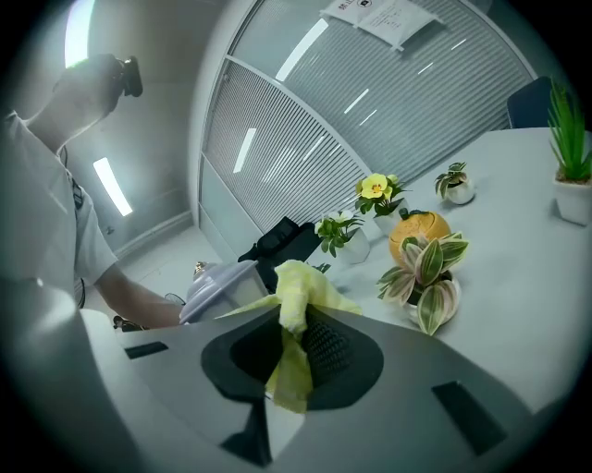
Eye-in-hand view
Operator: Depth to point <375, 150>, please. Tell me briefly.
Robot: 55.6 centimeters, roughly.
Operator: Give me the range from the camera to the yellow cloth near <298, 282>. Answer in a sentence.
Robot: I'd say 10.1 centimeters.
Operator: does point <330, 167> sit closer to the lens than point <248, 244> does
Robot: yep
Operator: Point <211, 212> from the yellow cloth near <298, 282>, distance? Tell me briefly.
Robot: Approximately 253.4 centimeters.
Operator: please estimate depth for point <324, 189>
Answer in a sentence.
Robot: I'd estimate 82.4 centimeters.
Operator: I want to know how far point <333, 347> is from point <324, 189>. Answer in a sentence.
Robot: That's roughly 85.0 centimeters.
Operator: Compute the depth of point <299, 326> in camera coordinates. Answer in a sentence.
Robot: I'd say 8.8 centimeters.
